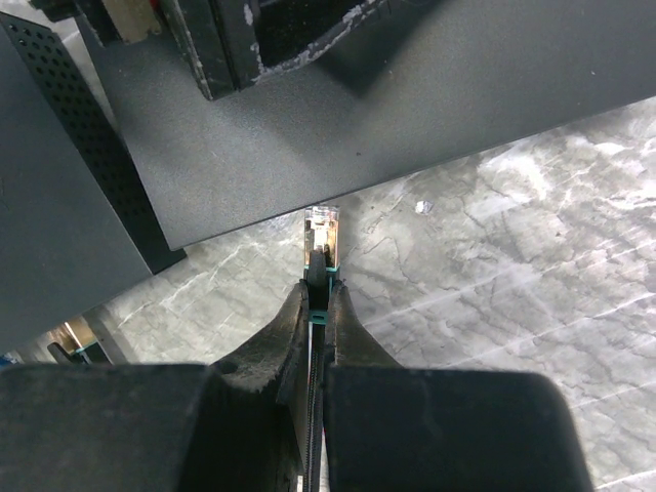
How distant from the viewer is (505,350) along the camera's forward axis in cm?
15.8

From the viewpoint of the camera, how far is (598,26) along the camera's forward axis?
0.11 metres

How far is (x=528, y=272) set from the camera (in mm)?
149

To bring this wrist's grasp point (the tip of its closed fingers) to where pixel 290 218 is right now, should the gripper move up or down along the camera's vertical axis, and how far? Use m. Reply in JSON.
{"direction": "up", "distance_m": 0.028}

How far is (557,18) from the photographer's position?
10.7 cm

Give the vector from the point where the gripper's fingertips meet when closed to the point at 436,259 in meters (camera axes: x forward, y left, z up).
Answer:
(0.004, -0.043, 0.012)

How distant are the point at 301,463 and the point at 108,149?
13.0cm

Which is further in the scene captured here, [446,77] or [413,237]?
[413,237]

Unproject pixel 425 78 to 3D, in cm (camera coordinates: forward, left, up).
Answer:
(11.5, -2.6, 4.8)

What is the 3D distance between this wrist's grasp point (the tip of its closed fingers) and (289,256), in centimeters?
2.2

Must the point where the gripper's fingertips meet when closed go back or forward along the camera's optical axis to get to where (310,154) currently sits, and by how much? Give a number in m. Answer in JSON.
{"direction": "back", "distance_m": 0.024}

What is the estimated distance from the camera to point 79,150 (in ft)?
0.44

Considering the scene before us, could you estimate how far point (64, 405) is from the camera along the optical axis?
3.2cm

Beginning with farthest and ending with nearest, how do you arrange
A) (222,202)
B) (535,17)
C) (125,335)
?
(125,335), (222,202), (535,17)

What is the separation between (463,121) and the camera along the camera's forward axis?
0.12 meters

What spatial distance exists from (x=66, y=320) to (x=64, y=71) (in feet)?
0.30

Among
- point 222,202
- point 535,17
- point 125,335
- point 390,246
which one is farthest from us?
point 125,335

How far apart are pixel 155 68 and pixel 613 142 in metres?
0.15

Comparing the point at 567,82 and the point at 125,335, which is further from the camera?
the point at 125,335

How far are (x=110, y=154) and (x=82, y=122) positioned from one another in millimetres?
14

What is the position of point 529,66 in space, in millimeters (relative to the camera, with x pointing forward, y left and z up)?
(111, -54, 49)

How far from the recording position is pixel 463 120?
0.12 m

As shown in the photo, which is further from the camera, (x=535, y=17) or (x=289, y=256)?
(x=289, y=256)

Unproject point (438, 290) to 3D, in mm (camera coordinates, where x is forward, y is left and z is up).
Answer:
(156, -39, -18)

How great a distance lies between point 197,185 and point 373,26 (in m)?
0.07

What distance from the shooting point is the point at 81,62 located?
0.15m

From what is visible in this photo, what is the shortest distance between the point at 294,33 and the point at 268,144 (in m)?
0.06
